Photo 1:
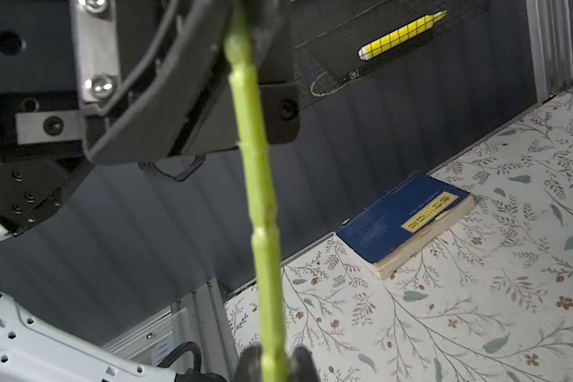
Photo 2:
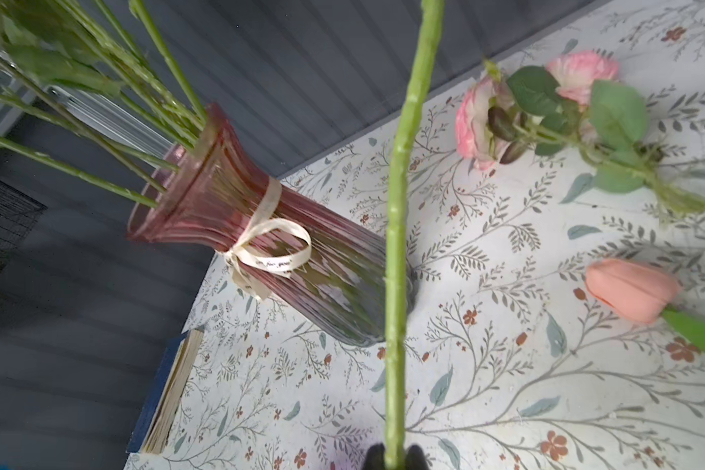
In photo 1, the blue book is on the right.
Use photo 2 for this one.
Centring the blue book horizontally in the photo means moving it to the right.
